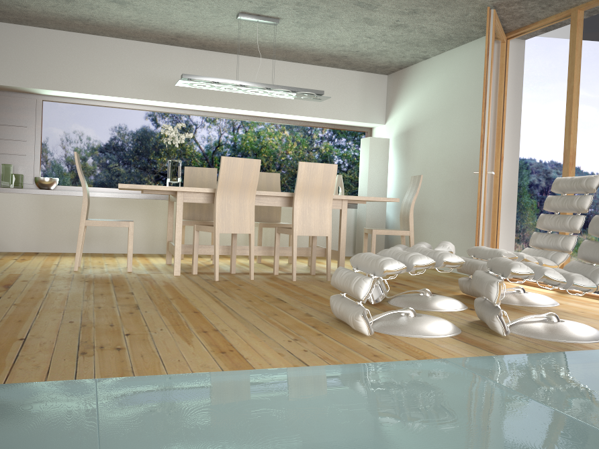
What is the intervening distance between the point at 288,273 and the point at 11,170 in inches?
132

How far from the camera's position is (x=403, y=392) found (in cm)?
209

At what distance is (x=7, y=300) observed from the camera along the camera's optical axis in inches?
142

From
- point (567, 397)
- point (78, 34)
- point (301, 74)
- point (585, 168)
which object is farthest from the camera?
point (301, 74)

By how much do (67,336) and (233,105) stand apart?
4.94m

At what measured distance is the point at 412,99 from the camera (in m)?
7.30

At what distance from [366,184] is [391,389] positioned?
5.49 meters

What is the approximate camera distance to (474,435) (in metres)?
1.72

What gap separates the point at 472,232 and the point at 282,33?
2.88 meters

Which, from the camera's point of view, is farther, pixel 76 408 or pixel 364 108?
pixel 364 108

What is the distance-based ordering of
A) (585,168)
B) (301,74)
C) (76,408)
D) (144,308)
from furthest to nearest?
1. (301,74)
2. (585,168)
3. (144,308)
4. (76,408)

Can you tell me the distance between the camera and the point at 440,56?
22.1ft

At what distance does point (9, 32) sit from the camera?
644 cm

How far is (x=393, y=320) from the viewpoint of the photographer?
10.4 ft

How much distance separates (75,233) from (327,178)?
10.6ft

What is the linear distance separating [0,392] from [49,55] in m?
5.51

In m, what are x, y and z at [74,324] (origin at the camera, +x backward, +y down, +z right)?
(-3.01, 0.50, -1.12)

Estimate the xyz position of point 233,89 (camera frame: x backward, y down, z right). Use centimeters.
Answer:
(-574, -130, -64)

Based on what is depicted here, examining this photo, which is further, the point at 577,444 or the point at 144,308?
the point at 144,308

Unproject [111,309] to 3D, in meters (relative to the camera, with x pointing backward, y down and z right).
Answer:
(-3.44, 0.49, -1.08)

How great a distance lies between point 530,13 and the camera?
522 centimetres

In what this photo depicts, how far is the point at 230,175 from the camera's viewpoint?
4889 mm

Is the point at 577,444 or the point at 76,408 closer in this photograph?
the point at 577,444
